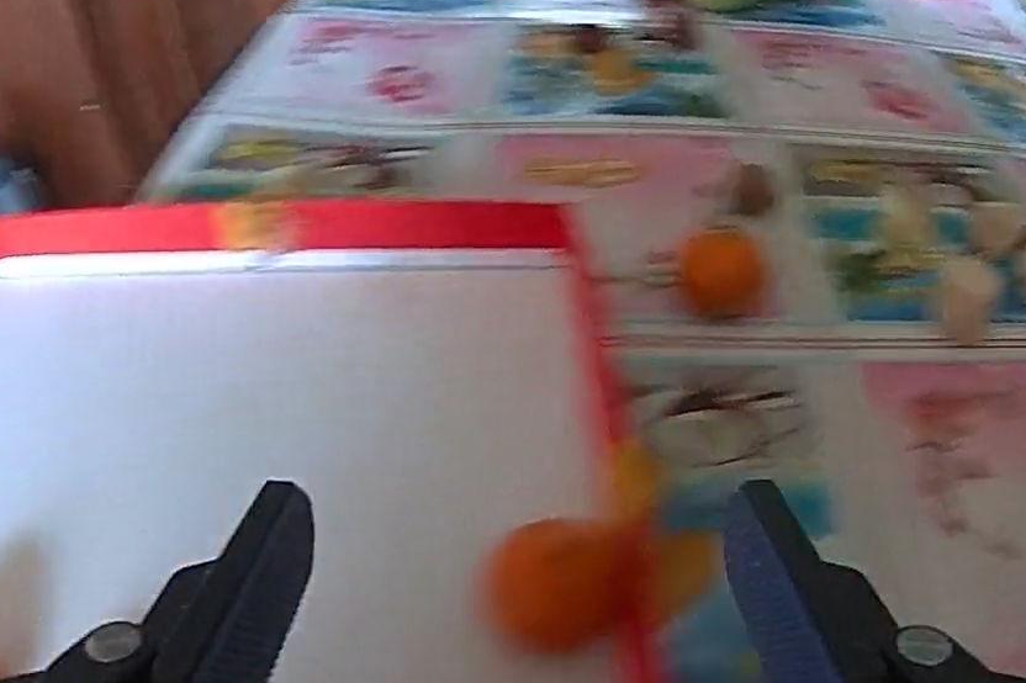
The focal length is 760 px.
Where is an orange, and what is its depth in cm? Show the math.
Pixel: (718, 265)
Endpoints: (706, 228), (736, 317)
Size in the image = sqrt((736 - 706)^2 + (317 - 228)^2) = 94 px
Actual size: about 3.3 cm
Distance = focal length * actual size / size in the image = 760 * 3.3 / 94 = 26.7 cm
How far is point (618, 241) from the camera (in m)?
0.31
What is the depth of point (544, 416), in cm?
23.4
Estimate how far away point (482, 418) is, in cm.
23.3
